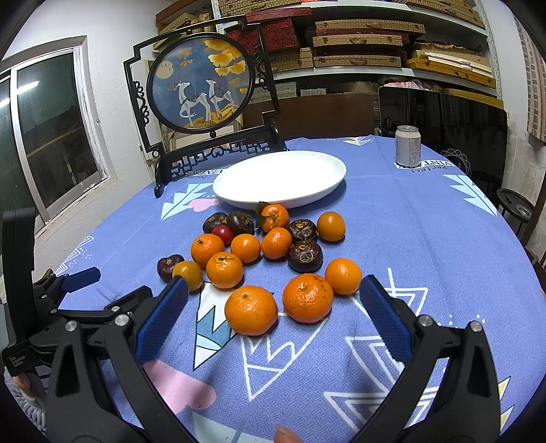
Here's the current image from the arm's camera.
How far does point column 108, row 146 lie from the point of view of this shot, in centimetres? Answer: It's roughly 102.2 centimetres from the lens.
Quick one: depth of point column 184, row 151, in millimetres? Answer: 544 millimetres, roughly.
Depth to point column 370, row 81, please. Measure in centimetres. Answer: That's 98.7 centimetres.
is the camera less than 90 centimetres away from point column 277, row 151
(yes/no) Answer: yes
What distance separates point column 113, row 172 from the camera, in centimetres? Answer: About 110.5 centimetres.
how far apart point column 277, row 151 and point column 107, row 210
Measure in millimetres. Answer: My estimate is 1207 millimetres.
